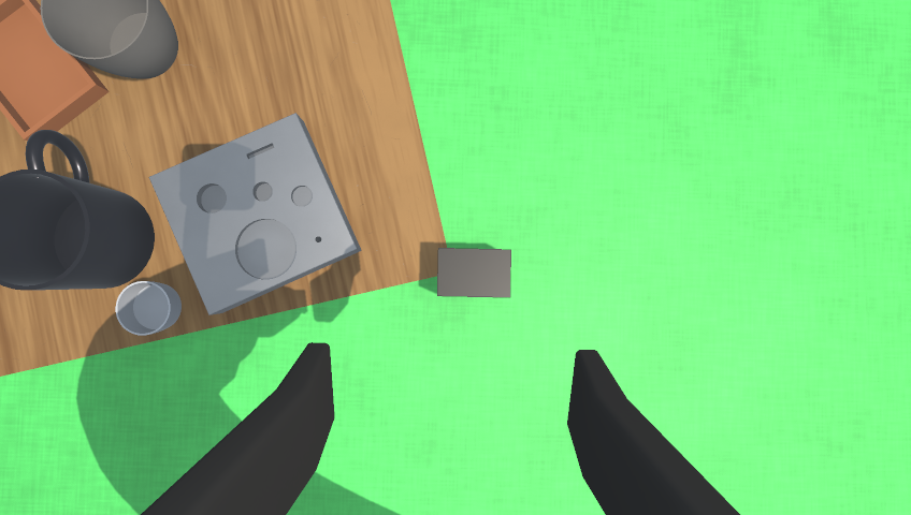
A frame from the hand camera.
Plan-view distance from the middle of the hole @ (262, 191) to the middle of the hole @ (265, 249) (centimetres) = 4.5 centimetres
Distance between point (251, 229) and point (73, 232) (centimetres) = 15.0 centimetres
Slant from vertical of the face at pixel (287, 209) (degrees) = 90 deg
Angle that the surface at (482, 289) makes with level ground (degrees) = 0 deg
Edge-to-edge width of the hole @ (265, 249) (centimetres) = 4.7 centimetres
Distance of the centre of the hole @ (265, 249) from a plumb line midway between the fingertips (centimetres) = 15.0 centimetres
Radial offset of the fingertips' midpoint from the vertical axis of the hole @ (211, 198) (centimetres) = 20.5 centimetres
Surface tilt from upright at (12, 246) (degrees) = 0 deg
